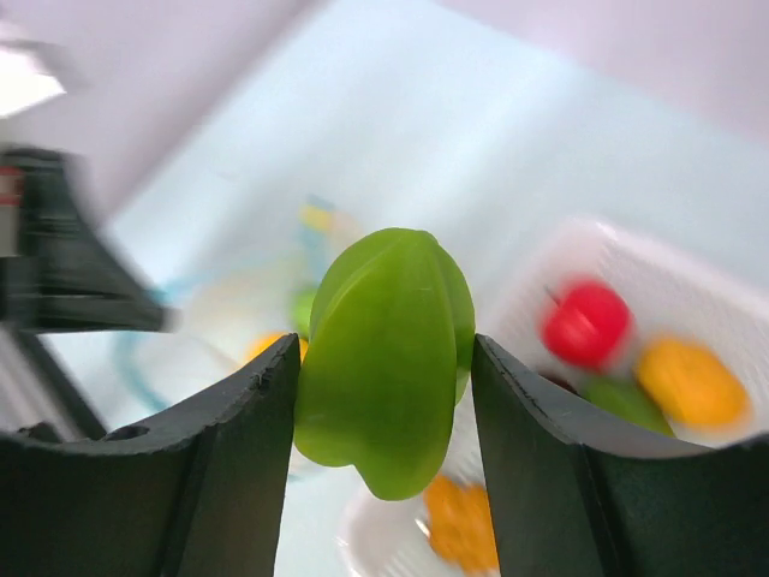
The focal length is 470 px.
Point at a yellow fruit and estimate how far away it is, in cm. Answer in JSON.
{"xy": [681, 375], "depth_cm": 36.8}
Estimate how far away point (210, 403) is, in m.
0.091
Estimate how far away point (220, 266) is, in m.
0.601
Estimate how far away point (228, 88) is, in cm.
73.9
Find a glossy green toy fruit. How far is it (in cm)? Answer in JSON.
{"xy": [386, 369], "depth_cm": 12.7}
